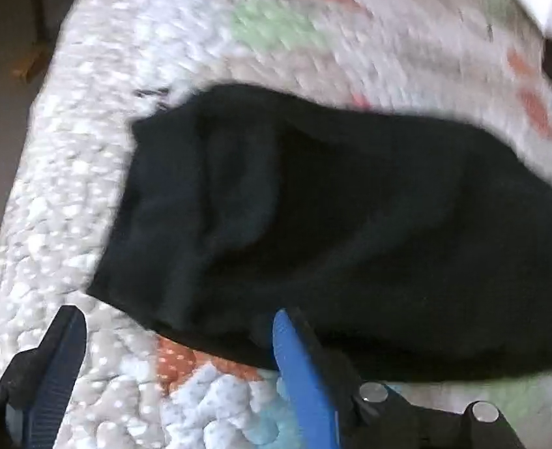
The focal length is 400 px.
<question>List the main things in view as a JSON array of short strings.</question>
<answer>["black cloth", "quilted cover with colored patches", "gripper fingers"]</answer>
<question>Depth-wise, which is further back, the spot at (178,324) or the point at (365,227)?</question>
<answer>the point at (365,227)</answer>
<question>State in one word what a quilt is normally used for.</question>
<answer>Warmth</answer>
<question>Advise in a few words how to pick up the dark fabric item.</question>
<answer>Pinch a folded edge and lift gently.</answer>
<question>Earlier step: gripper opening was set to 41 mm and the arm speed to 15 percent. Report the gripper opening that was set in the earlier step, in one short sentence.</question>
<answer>The gripper opening was set to 41 mm.</answer>
